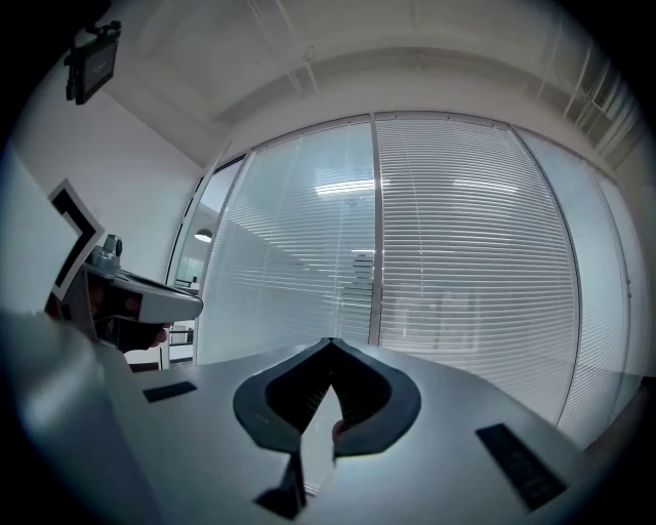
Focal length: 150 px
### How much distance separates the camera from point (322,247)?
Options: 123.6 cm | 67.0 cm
67.0 cm

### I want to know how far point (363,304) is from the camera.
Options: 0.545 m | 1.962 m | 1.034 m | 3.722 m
0.545 m

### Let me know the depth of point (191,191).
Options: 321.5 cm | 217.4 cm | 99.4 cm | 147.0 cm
147.0 cm

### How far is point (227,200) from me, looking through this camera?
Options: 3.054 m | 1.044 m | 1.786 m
1.044 m

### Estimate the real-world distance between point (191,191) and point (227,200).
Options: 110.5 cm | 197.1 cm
110.5 cm

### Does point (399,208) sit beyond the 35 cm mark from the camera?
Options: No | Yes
Yes

